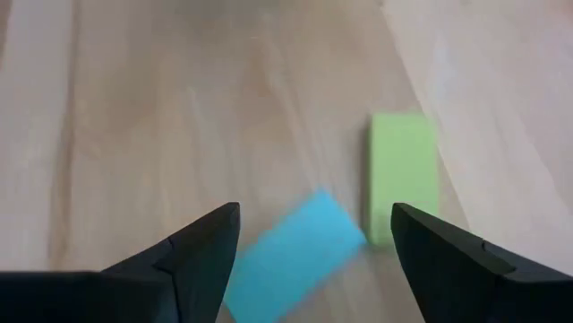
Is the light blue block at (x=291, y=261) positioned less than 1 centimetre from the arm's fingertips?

no

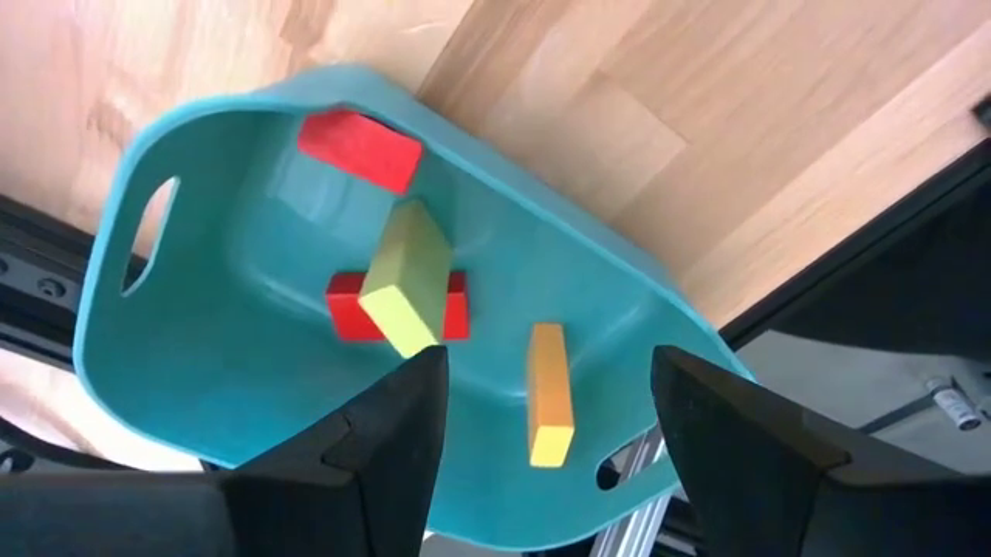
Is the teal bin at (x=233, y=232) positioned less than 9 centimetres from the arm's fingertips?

no

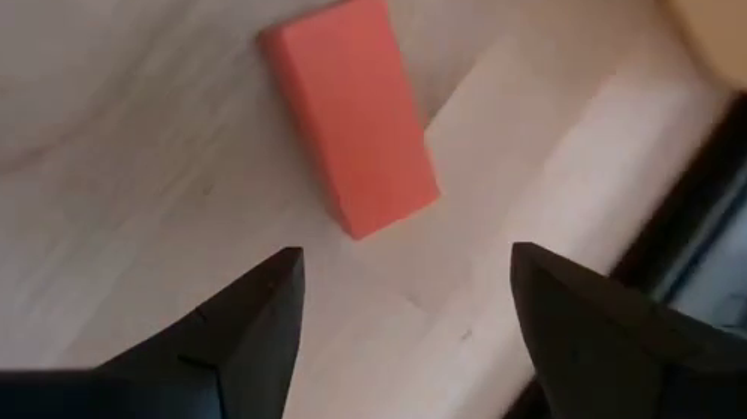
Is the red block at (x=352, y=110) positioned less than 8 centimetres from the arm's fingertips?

yes

